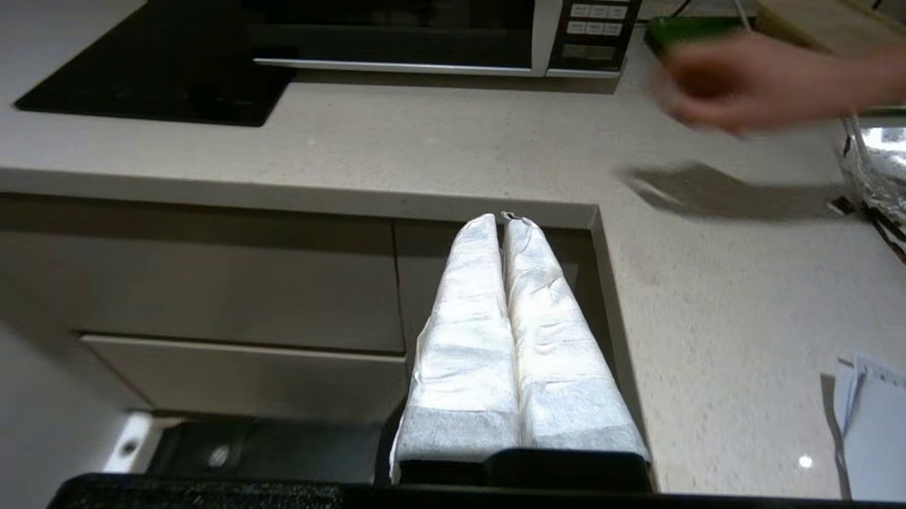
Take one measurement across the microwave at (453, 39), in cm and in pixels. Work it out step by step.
Real size ≈ 47.2 cm
Endpoints: (249, 39), (628, 39)
Apparent size = 628 - 249 = 379 px
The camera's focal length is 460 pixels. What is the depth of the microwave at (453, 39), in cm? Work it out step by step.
Depth = focal length · real size / apparent size = 460 · 47.2 / 379 = 57.3 cm
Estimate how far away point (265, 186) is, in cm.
50.8
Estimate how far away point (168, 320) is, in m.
0.776
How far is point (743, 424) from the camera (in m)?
0.324
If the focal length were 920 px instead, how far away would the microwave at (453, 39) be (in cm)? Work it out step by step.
Depth = focal length · real size / apparent size = 920 · 47.2 / 379 = 114.6 cm
